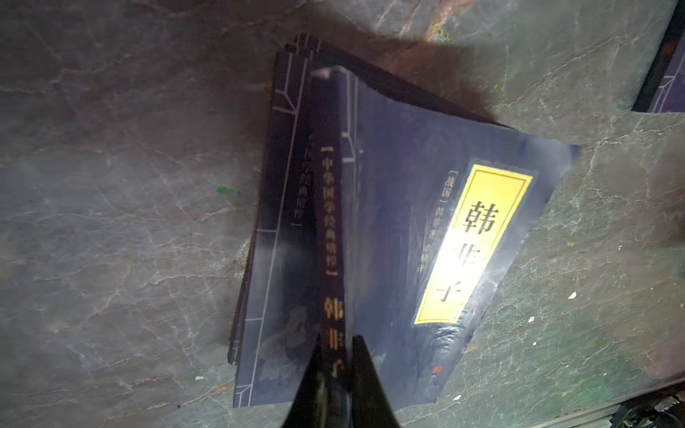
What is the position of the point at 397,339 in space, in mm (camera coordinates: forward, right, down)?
(136, 33, 67)

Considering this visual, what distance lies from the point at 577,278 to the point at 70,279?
0.395 meters

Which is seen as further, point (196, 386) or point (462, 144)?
point (196, 386)

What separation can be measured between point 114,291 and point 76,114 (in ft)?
0.295

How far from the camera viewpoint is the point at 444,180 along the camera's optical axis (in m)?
0.106

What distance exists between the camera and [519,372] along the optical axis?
0.931 feet

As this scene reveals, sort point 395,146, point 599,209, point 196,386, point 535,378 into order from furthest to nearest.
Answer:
point 535,378 > point 599,209 > point 196,386 > point 395,146

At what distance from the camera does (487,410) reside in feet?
0.995

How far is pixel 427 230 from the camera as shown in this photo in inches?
4.50

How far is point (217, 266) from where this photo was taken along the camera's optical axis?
0.146 metres

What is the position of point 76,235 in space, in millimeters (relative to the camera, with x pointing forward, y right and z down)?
(122, -134, 11)

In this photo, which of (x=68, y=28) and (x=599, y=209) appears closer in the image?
(x=68, y=28)

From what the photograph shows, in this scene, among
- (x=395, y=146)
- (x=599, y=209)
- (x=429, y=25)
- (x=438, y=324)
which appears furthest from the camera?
(x=599, y=209)

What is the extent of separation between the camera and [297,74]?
89 millimetres

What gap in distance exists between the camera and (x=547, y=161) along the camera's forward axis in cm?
11.0

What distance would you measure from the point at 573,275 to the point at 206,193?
0.322 metres

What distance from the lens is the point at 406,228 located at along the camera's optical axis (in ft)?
0.361

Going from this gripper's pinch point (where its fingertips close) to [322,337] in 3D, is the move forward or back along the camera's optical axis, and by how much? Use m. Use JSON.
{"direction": "back", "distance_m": 0.023}

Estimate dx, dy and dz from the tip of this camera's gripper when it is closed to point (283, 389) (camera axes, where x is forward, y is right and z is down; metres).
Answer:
(0.058, -0.036, 0.055)

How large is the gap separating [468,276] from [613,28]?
166 millimetres

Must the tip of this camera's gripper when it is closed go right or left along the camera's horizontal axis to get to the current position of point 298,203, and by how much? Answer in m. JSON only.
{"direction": "left", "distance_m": 0.019}

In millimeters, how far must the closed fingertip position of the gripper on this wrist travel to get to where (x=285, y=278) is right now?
43

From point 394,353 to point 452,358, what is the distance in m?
0.050

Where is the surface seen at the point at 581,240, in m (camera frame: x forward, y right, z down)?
(0.214, 0.216, 0.023)

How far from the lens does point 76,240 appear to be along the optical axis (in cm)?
12.3

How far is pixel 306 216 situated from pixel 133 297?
0.391 ft
